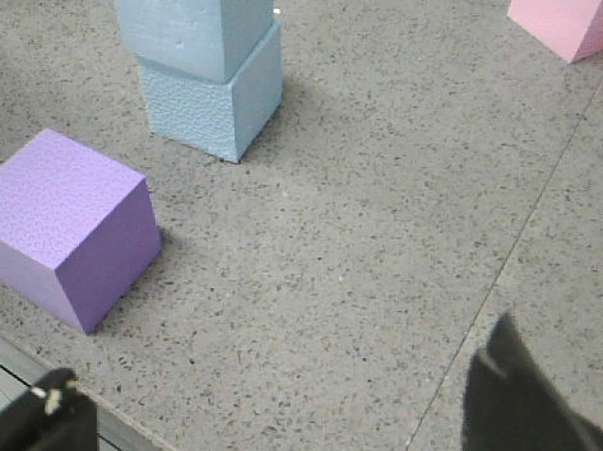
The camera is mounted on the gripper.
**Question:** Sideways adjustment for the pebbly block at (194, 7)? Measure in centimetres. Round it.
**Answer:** left 4 cm

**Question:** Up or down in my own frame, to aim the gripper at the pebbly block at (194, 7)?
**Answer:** up

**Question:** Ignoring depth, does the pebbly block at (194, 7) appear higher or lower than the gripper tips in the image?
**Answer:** higher

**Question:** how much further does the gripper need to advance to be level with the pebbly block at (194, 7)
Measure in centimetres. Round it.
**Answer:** approximately 21 cm

